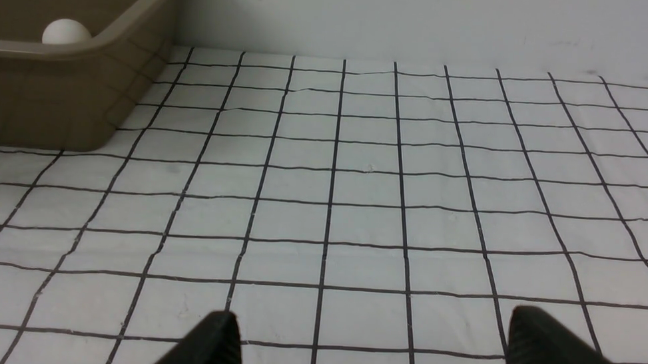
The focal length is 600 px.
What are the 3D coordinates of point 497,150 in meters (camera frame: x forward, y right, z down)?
(0.455, 0.132, -0.024)

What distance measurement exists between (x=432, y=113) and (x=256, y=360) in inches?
11.18

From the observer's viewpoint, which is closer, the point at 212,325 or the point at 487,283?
the point at 212,325

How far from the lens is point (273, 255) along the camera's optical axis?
353mm

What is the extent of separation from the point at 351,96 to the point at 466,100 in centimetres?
10.0

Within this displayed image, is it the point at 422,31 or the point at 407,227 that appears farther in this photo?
the point at 422,31

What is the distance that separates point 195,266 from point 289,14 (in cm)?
30.7

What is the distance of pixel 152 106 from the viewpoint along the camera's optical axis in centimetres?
50.2

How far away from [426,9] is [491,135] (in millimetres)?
149

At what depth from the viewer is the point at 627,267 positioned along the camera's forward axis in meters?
0.35

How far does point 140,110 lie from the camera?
49.6 centimetres

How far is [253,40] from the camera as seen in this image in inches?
23.19

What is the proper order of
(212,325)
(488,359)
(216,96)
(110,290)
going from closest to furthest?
1. (212,325)
2. (488,359)
3. (110,290)
4. (216,96)

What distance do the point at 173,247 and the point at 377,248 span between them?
0.394ft

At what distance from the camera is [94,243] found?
35.9 cm

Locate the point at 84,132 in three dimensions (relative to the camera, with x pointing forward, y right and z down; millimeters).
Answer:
(431, -165, -34)

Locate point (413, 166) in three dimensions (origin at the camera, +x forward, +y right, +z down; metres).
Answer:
(0.435, 0.065, -0.012)

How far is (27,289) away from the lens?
1.074ft

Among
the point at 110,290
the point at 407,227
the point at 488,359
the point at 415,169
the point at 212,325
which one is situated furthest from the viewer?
the point at 415,169

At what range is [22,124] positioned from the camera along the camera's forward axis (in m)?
0.43

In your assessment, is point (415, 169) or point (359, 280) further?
point (415, 169)

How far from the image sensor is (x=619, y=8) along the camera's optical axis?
532 millimetres

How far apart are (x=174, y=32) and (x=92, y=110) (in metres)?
0.17
